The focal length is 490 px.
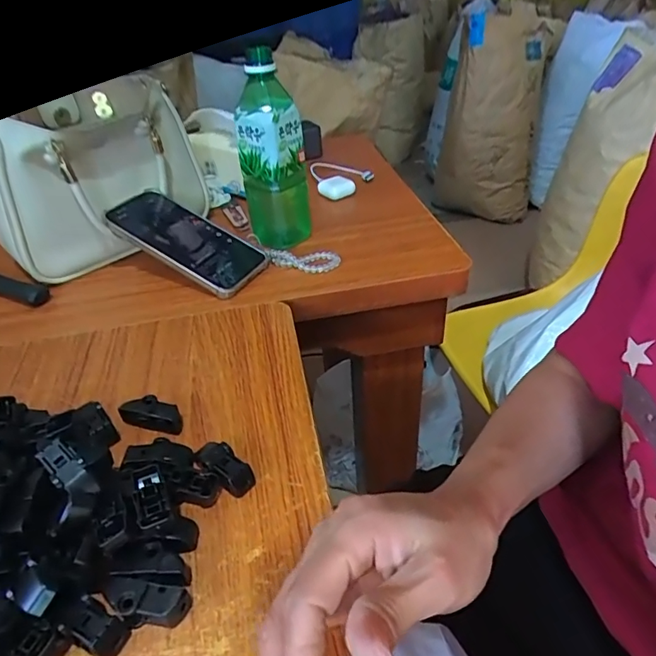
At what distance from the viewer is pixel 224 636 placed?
0.252 metres

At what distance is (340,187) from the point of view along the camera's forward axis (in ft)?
2.149

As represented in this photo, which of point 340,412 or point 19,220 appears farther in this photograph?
point 340,412

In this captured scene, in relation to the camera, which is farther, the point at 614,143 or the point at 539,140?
the point at 539,140

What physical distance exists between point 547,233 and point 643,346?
1.053 meters

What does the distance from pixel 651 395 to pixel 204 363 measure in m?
0.316

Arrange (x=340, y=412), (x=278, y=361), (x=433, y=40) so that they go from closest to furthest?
1. (x=278, y=361)
2. (x=340, y=412)
3. (x=433, y=40)

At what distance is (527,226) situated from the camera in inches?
67.79

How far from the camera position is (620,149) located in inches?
41.86

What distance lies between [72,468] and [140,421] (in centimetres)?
7.4

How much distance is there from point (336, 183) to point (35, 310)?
1.284 feet

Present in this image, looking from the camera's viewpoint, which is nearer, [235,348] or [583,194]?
[235,348]

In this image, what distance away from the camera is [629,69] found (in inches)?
40.33

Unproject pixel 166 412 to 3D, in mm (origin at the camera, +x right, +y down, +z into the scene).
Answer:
(-118, 61, 354)

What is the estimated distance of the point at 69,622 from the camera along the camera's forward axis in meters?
0.246

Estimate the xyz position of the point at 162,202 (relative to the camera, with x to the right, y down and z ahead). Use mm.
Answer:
(-190, -144, 558)

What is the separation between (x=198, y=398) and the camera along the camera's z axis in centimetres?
38.6

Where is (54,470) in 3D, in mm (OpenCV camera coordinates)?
(-158, 82, 281)

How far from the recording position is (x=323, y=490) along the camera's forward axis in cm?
31.5

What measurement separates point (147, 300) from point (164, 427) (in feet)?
0.614

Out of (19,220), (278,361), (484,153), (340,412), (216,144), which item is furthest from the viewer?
(484,153)

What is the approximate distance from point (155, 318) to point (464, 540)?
0.361 metres

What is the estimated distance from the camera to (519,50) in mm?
1475
